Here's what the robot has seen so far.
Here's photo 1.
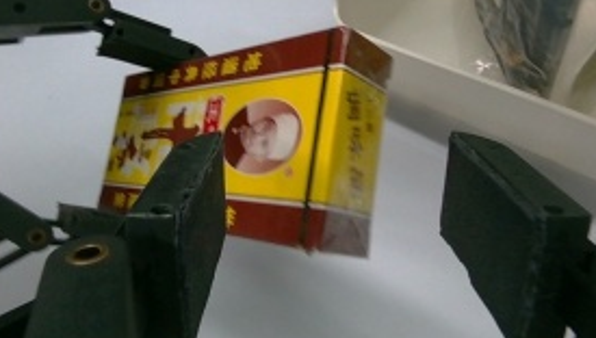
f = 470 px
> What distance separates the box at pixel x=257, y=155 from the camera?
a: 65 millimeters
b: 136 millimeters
b
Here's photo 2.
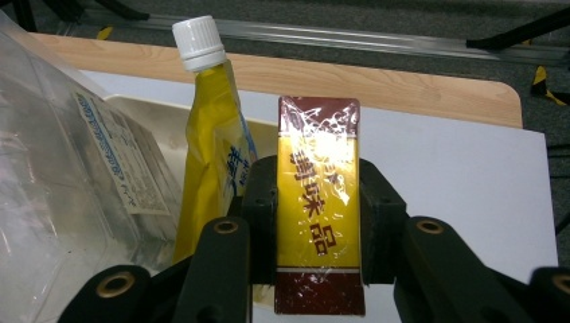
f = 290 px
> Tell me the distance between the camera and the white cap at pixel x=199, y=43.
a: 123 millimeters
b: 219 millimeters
a
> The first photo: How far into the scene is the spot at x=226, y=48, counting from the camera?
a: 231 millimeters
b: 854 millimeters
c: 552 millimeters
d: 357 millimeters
d
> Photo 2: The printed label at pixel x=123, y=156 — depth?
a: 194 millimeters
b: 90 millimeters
a
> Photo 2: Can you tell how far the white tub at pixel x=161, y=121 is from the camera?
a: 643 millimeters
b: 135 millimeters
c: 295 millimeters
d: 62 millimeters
c
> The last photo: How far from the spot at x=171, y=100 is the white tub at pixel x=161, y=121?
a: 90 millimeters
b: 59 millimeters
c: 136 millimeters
a
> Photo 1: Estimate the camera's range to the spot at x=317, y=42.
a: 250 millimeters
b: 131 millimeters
b
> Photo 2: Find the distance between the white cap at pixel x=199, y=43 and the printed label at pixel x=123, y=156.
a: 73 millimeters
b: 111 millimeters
b
